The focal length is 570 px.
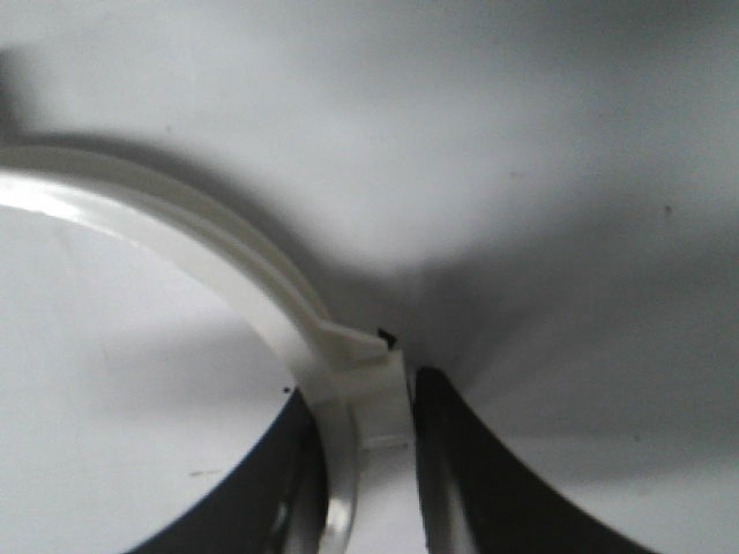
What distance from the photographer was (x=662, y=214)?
11.3 centimetres

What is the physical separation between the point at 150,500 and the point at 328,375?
0.08 metres

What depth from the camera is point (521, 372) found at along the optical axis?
12.7 centimetres

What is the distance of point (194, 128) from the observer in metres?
0.11

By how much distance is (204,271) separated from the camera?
92 millimetres

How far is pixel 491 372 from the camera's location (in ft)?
0.42

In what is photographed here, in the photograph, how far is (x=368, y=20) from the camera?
102mm

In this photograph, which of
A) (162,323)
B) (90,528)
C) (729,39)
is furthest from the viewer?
(90,528)

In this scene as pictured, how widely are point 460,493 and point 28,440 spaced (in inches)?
4.47

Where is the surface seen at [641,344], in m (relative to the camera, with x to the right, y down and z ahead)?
(0.059, 0.017, 0.123)

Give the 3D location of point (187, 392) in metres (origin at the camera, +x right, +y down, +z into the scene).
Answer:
(-0.041, 0.030, 0.131)

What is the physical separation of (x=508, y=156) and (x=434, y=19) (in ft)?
0.09

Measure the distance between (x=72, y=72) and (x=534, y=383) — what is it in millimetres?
113

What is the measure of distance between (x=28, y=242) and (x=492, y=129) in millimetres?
97

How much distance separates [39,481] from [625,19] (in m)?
0.16

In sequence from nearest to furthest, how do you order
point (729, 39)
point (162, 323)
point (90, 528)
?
point (729, 39), point (162, 323), point (90, 528)

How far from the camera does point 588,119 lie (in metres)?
0.11

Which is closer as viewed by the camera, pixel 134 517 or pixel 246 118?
pixel 246 118

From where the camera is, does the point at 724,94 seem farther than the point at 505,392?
No

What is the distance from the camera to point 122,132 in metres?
0.11

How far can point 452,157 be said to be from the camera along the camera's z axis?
0.361 ft

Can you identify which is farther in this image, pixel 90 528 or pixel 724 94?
pixel 90 528

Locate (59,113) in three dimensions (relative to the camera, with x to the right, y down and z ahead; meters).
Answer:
(-0.058, -0.028, 0.109)
